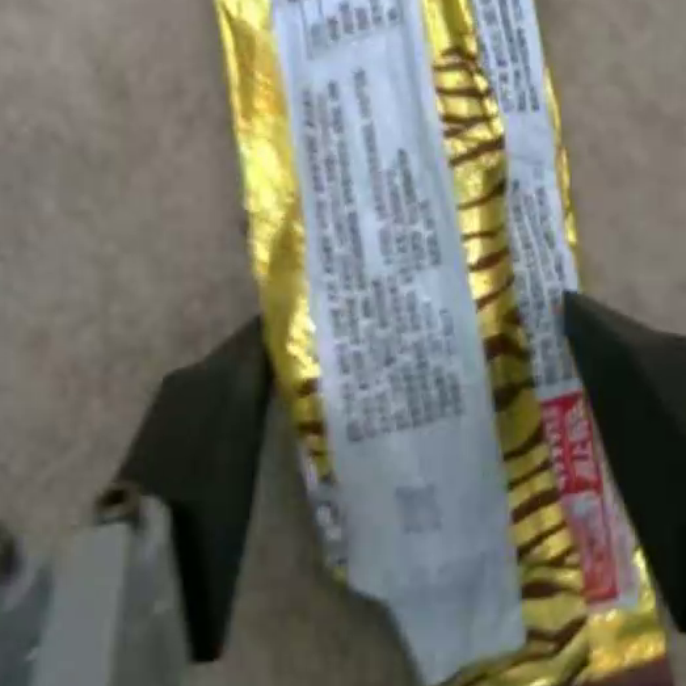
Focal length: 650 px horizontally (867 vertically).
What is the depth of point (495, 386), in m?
0.140
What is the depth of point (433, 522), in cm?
13.8
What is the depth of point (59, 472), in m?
0.137
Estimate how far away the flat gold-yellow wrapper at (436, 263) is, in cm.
14.2
